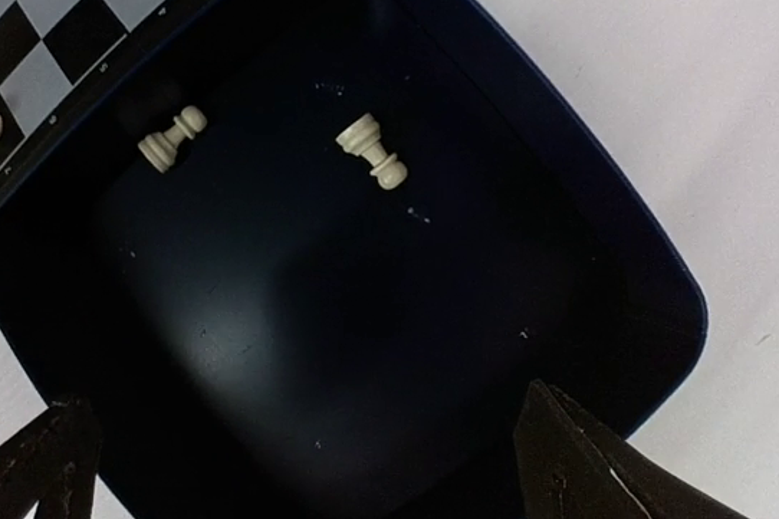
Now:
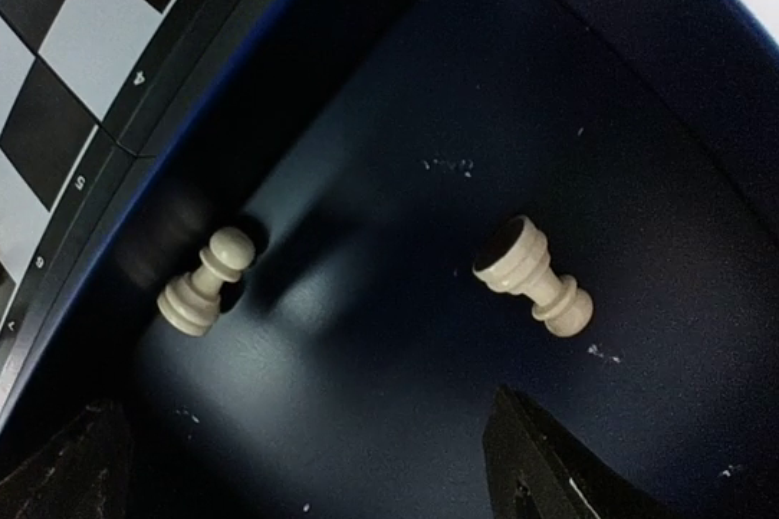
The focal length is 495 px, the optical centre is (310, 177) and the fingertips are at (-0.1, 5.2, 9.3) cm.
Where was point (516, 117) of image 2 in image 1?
[371, 66]
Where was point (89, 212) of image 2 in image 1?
[103, 84]
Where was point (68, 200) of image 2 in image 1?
[90, 78]
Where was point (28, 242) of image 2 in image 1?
[46, 106]
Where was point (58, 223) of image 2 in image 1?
[77, 92]
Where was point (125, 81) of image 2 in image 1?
[153, 11]
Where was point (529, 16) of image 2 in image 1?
[386, 15]
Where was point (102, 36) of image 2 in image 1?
out of view
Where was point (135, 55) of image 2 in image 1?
out of view
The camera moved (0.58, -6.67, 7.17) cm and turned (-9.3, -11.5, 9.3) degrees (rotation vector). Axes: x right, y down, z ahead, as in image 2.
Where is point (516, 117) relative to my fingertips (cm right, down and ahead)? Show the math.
Match in image 1: (371, 66)
Lens distortion: small
Corrected for the turn = (371, 66) rotated by (9.3, 11.5, -9.3) degrees = (454, -47)
Disparity in y = -47 - 117 = -164 px
Pixels from centre = -47 - 177 = -224 px
Depth = (focal length * move down - pixels from centre * move ahead) / disparity = (495 * (-6.67) - (-224) * 7.17) / (-164) = (-3301.65 - (-1606.08)) / (-164) = -1695.57 / (-164) = 10.3 cm
Right of the camera ~ 4.6 cm
Down from the camera ~ -1.3 cm
From the fingertips = (right, down, depth) - fingertips = (4.6, -1.3, 10.3) - (-0.1, 5.2, 9.3) = (4.7, -6.5, 1.0) cm
Would the fingertips close on that exact spot? no
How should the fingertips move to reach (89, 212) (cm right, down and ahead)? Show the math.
Match in image 1: (103, 84)
Lens distortion: significant, but it mostly cancels in the depth
Corrected for the turn = (103, 84) rotated by (9.3, 11.5, -9.3) degrees = (188, 33)
Disparity in y = 33 - 212 = -179 px
Pixels from centre = 33 - 177 = -144 px
Depth = (focal length * move down - pixels from centre * move ahead) / disparity = (495 * (-6.67) - (-144) * 7.17) / (-179) = (-3301.65 - (-1032.48)) / (-179) = -2269.17 / (-179) = 12.7 cm
Right of the camera ~ -6.1 cm
Down from the camera ~ 0.9 cm
From the fingertips = (right, down, depth) - fingertips = (-6.1, 0.9, 12.7) - (-0.1, 5.2, 9.3) = (-6.0, -4.3, 3.4) cm
Would the fingertips close on that exact spot? no
